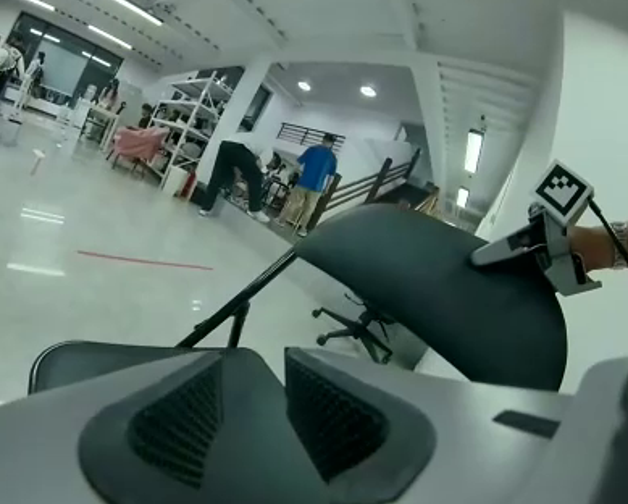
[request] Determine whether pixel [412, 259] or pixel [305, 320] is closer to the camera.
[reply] pixel [412, 259]
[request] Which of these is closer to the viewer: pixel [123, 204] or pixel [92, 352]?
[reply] pixel [92, 352]
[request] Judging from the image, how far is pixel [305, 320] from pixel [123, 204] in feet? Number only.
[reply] 6.1
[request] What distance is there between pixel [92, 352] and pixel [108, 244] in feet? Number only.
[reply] 4.0
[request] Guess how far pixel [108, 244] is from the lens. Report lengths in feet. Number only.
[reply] 3.6
